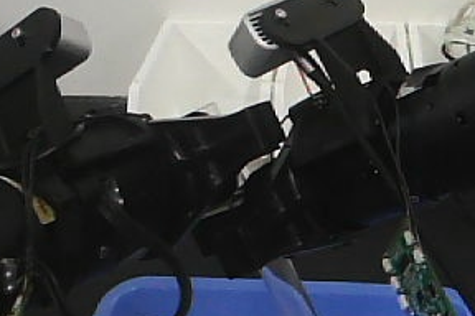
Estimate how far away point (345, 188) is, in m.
0.377
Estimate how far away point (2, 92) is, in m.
0.367
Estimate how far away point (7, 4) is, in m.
1.057
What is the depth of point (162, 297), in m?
0.722
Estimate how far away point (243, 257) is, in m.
0.344
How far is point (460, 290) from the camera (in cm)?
31.0
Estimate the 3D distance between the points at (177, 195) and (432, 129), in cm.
12.0
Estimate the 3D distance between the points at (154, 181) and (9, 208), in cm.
7.0
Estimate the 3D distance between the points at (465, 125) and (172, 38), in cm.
75.5
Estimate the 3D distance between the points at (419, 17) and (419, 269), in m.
0.738
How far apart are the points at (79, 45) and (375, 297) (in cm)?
43.9
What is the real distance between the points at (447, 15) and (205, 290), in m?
0.489
